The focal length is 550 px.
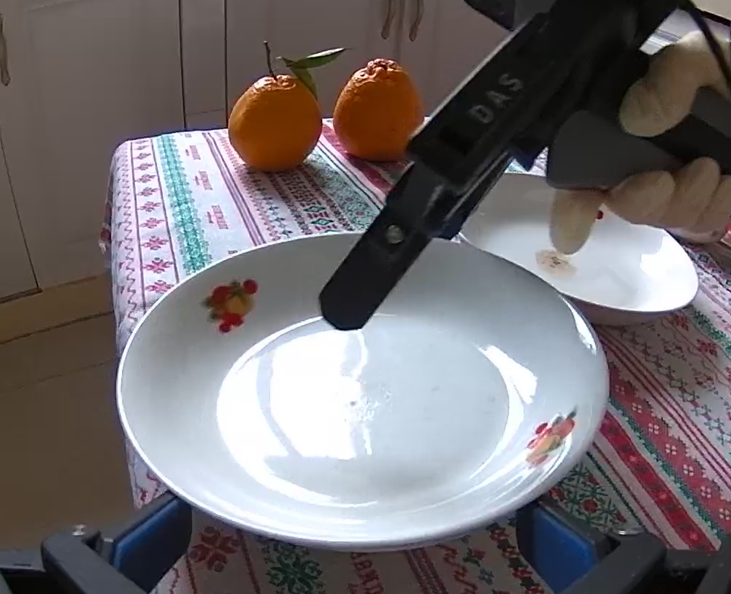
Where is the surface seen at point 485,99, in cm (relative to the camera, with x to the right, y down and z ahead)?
(3.4, -5.8, 14.8)

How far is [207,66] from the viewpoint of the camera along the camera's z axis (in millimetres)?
977

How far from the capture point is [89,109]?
0.91 metres

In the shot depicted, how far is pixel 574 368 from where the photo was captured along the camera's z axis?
173 millimetres

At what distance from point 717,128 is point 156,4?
3.221ft

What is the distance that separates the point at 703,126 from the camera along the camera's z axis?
183 millimetres

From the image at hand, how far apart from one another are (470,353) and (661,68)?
14.1 cm

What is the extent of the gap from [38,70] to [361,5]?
654 mm

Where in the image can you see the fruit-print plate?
[362,390]

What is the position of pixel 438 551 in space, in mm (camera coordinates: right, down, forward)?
(27, 92, 182)

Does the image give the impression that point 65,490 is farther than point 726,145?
Yes

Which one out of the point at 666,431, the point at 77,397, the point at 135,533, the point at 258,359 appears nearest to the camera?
the point at 135,533

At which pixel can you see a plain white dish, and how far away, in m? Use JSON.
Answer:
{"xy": [618, 273], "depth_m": 0.368}

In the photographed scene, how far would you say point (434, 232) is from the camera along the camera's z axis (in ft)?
0.55

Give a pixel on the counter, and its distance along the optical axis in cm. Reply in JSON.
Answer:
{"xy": [727, 434], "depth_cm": 24.1}

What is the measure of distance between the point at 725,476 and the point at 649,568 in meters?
0.20

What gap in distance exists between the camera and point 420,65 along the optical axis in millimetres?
1180

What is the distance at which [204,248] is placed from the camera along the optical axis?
1.097 feet

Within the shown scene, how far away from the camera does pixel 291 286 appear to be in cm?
22.9

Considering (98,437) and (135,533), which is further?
(98,437)
